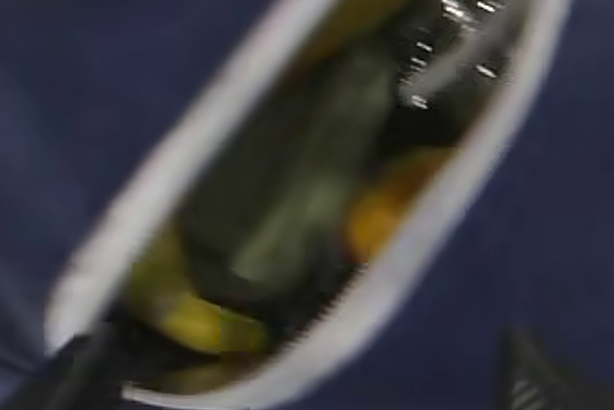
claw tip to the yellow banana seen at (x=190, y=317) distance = 5 inches
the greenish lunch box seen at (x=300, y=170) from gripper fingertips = 8 inches
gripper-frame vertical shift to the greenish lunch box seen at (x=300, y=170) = down: 2 inches
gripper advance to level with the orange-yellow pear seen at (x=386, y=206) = 8 inches
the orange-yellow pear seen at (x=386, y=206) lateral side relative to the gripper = right
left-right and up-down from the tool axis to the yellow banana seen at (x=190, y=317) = left: 1 inch, then down: 2 inches
